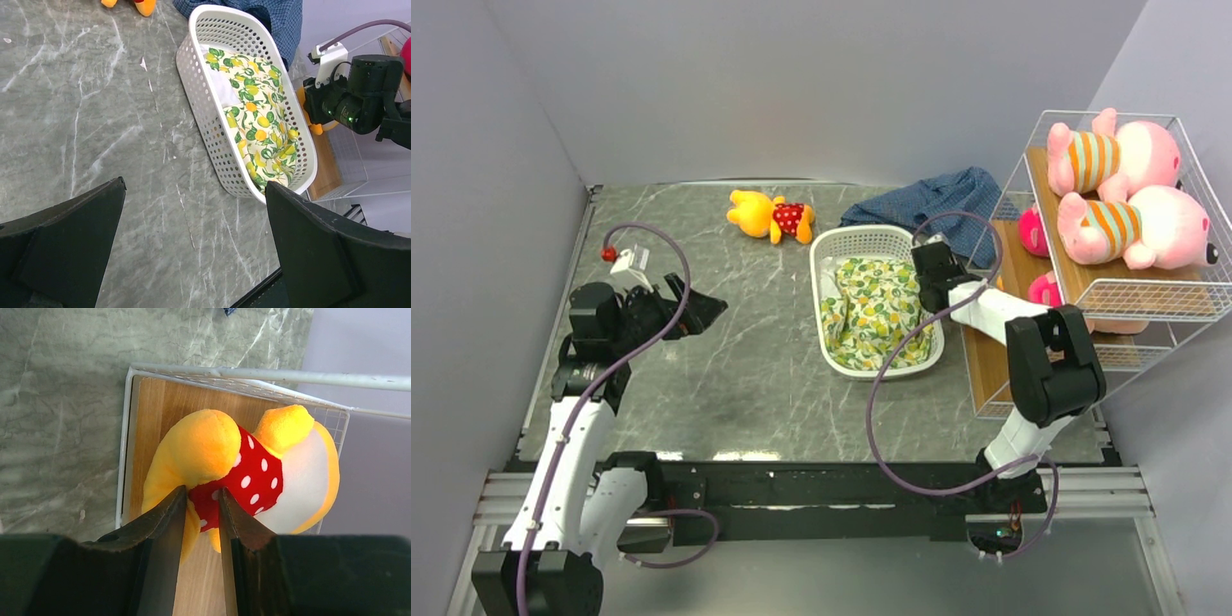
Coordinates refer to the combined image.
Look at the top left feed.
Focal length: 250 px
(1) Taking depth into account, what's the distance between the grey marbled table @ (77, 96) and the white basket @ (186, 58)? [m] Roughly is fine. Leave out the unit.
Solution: 0.18
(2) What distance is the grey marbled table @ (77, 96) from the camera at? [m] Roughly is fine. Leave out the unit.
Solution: 0.33
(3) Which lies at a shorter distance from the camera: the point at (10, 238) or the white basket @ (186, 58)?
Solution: point at (10, 238)
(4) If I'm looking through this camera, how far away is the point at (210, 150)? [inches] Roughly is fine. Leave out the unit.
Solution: 17
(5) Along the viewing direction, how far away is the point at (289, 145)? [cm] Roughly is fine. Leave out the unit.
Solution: 53
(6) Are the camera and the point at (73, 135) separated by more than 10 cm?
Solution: Yes.
